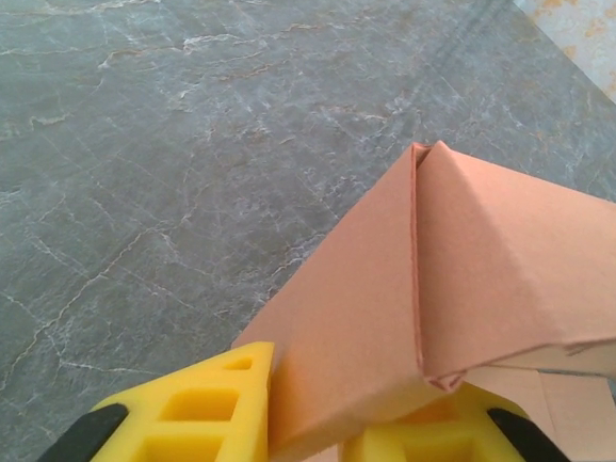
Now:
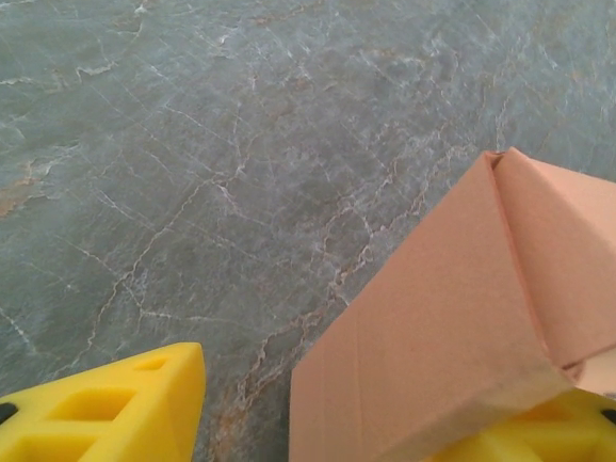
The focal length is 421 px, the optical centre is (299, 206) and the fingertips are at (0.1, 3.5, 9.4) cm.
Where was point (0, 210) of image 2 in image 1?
out of view
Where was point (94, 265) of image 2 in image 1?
[17, 311]
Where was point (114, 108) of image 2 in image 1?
[63, 156]
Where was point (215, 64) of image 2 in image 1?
[172, 117]
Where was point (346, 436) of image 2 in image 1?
out of view
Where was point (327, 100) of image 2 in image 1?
[284, 153]
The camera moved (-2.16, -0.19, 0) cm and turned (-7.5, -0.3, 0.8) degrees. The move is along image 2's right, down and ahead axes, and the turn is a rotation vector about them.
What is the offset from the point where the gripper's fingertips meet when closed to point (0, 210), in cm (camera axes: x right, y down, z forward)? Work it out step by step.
Same point in image 1: out of view, so can't triangulate
Estimated depth: about 13.0 cm
Right of the camera: about -9.4 cm
Down from the camera: about 0.1 cm
Offset = (right, down, depth) - fingertips = (-9.4, 0.1, 13.0) - (0.1, 3.5, 9.4) = (-9.5, -3.4, 3.6) cm
Between the fingers? no
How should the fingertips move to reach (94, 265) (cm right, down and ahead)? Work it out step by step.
Same point in image 1: (17, 311)
Lens distortion: small
Without the rotation = (17, 311) rotated by (7.5, 0.3, -0.8) degrees = (28, 258)
Parallax in x = 28 - 94 = -66 px
Pixels from centre = 28 - 299 = -271 px
Depth = (focal length * move right - pixels from centre * move ahead) / parallax = (421 * (-2.16) - (-271) * 0) / (-66) = (-909.36 - 0) / (-66) = -909.36 / (-66) = 13.8 cm
Right of the camera = (x - centre x) * depth / focal length = (94 - 299) * 13.8 / 421 = -6.7 cm
Down from the camera = (y - centre y) * depth / focal length = (265 - 206) * 13.8 / 421 = 1.9 cm
Offset = (right, down, depth) - fingertips = (-6.7, 1.9, 13.8) - (0.1, 3.5, 9.4) = (-6.8, -1.6, 4.4) cm
Between the fingers? no
